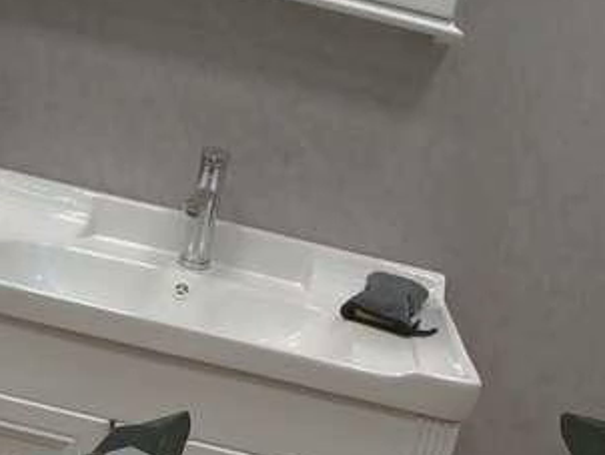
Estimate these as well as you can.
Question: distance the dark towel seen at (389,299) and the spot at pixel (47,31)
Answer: ~0.71 m

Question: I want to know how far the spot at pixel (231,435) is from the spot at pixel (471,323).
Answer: ~0.58 m

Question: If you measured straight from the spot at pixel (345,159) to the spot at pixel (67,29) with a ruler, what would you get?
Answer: ~0.50 m

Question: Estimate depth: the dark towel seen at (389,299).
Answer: ~1.18 m

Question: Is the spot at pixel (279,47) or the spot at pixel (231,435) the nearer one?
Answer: the spot at pixel (231,435)

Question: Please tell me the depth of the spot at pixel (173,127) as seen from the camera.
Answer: ~1.31 m

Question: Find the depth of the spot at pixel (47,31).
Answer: ~1.30 m

